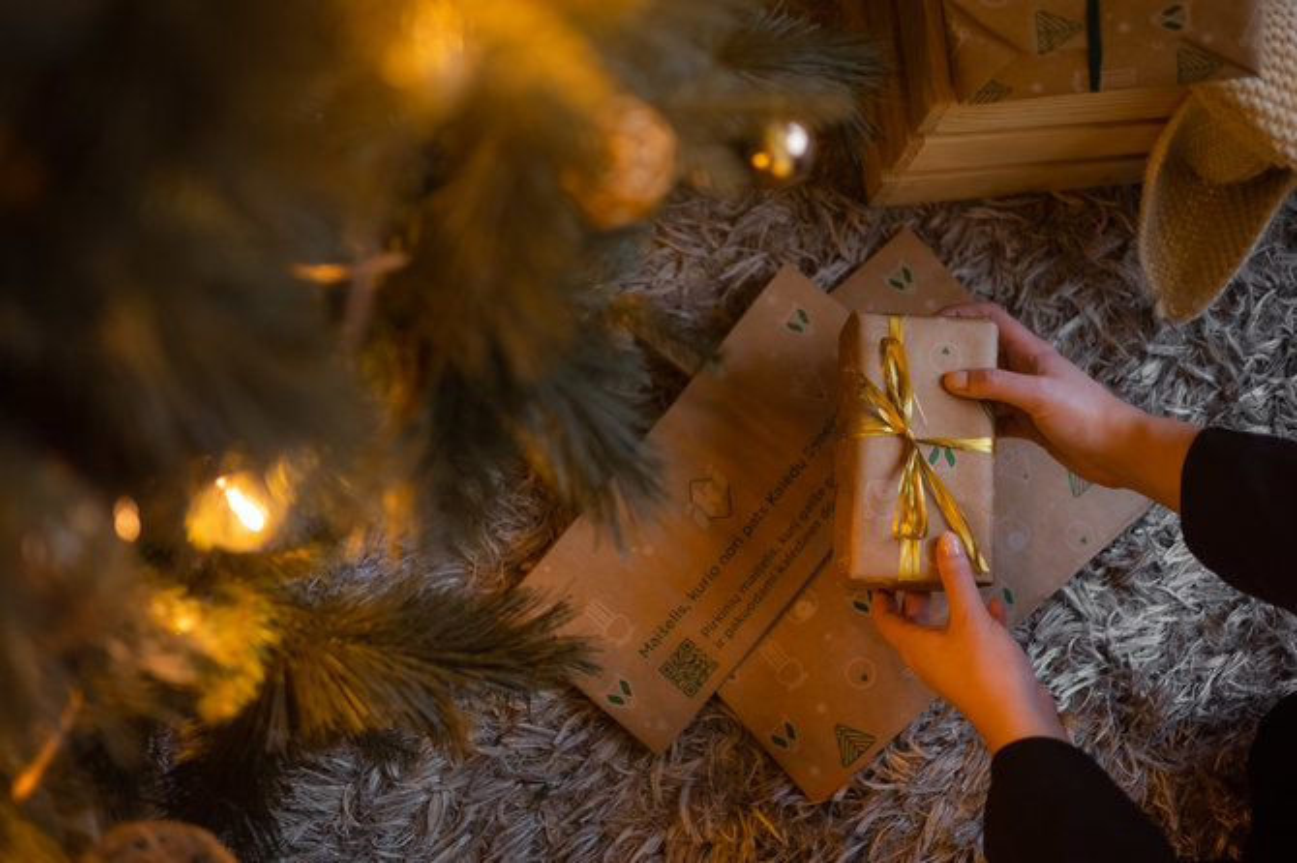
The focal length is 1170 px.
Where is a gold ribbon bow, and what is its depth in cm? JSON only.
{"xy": [912, 457], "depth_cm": 74.2}
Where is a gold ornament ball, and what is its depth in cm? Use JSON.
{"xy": [626, 165], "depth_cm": 46.4}
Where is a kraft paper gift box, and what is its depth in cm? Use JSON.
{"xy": [910, 449], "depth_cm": 74.3}
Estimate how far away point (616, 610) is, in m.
0.85
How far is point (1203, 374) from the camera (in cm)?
90.7
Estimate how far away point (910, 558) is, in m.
0.75
